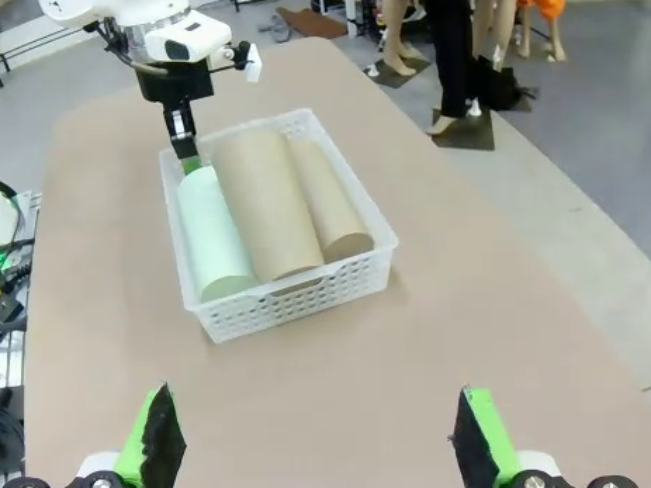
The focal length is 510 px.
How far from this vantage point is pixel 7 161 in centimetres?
247.3

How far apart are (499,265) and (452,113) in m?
1.79

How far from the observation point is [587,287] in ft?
5.07

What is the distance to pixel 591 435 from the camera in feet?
1.30

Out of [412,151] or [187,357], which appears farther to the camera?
[412,151]

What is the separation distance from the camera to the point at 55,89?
3.06 m

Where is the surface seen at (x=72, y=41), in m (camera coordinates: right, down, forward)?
(-2.081, -1.681, 3.612)

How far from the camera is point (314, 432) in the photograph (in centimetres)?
43.3

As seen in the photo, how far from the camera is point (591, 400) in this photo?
42.0 centimetres

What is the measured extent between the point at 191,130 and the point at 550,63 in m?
2.69

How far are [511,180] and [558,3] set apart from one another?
1305 mm

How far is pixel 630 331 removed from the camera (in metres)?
1.40

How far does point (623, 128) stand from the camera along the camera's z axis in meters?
2.16

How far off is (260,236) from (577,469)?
36.0 cm

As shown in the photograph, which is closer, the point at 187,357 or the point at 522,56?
the point at 187,357

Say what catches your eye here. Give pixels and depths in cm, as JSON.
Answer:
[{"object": "wider matte tan-brown tumbler", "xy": [267, 204], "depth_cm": 48.3}, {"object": "pale mint-green tumbler", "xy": [211, 238], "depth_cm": 50.7}]

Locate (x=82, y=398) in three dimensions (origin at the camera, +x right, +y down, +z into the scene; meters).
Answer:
(-0.252, 0.161, 0.470)

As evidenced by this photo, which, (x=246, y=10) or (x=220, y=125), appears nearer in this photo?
(x=220, y=125)
